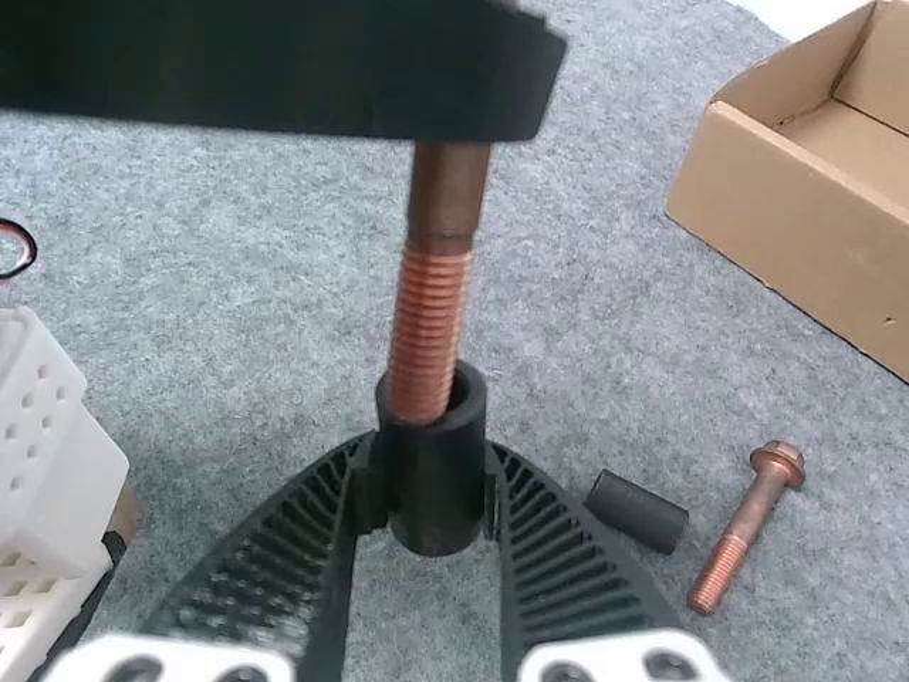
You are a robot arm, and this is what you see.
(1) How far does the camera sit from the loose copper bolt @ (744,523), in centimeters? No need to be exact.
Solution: 24
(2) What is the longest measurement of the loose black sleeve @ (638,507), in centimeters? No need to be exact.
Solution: 3
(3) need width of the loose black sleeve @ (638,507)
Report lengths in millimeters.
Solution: 17
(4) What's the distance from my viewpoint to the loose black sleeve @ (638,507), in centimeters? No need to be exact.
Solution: 23
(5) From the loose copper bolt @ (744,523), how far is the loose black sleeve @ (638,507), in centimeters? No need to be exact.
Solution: 4
